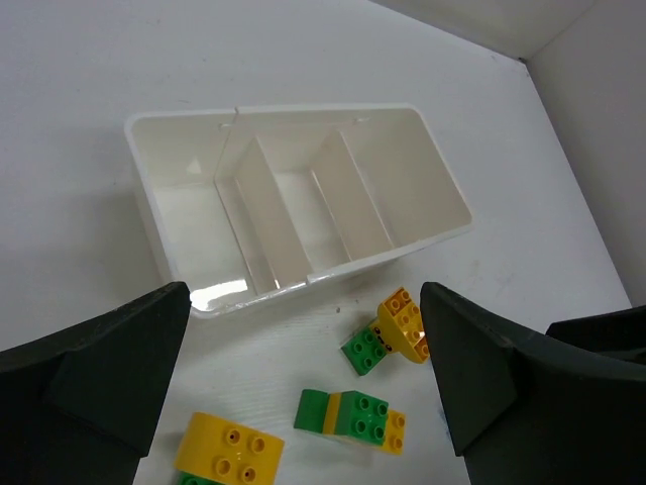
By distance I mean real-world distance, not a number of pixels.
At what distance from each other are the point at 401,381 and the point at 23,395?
35.0 centimetres

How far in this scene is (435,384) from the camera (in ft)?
1.299

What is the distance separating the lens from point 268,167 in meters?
0.313

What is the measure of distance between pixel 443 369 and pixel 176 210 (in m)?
0.273

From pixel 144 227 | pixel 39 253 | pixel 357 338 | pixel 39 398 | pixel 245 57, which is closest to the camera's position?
pixel 39 398

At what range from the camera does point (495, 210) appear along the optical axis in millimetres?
560

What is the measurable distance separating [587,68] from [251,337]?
81.9 centimetres

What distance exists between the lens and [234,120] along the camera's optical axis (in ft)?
0.963

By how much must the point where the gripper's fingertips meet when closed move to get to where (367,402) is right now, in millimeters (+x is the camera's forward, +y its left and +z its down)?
(139, -37, 97)

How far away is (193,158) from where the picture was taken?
0.314 metres

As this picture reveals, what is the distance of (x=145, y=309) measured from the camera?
0.375 ft

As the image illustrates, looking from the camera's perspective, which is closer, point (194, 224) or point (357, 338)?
point (194, 224)

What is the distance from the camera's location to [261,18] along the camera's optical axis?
476 millimetres

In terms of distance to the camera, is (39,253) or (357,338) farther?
(357,338)

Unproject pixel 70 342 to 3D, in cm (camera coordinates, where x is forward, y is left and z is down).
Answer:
(8.8, 5.7, 2.1)

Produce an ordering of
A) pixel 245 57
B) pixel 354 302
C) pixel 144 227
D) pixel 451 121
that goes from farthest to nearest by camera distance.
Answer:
pixel 451 121 > pixel 245 57 > pixel 354 302 > pixel 144 227

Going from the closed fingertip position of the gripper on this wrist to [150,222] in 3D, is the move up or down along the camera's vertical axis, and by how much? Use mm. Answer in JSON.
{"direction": "up", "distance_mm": 33}

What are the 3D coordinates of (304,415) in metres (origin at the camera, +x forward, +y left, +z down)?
(0.314, 0.017, 0.134)

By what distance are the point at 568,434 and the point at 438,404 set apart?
35.5cm

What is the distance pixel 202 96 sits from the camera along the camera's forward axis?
0.391 m

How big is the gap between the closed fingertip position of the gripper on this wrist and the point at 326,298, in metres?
0.227

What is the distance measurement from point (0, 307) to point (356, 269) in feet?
0.775

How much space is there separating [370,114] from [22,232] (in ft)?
0.974

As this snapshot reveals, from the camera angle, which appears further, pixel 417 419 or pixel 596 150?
pixel 596 150

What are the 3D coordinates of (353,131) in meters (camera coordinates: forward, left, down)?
(0.385, -0.028, -0.113)

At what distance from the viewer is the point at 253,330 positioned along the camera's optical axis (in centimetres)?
32.8

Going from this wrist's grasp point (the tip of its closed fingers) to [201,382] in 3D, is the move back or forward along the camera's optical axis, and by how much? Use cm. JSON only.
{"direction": "forward", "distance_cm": 14.5}
